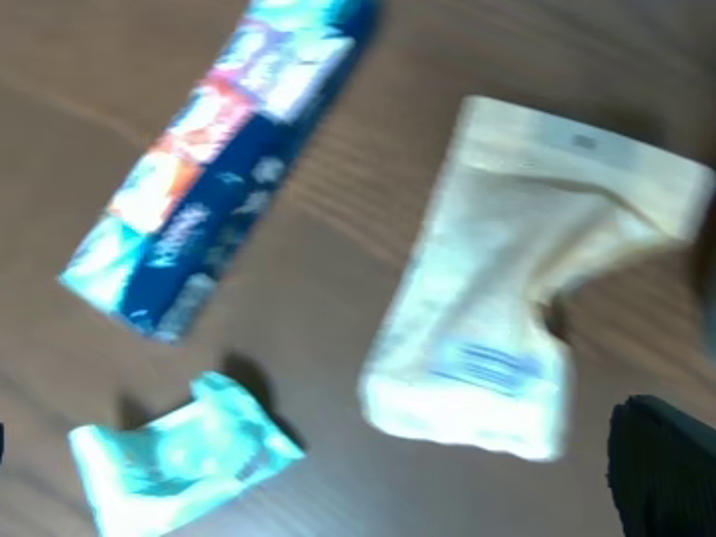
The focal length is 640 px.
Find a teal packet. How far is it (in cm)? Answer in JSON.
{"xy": [164, 470], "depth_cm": 38.7}
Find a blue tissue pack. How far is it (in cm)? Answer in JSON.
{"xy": [190, 200], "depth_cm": 40.1}
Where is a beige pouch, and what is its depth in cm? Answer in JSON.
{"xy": [563, 198], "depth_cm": 38.9}
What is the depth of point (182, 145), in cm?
41.3
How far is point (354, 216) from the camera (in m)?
0.445
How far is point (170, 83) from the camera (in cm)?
49.8
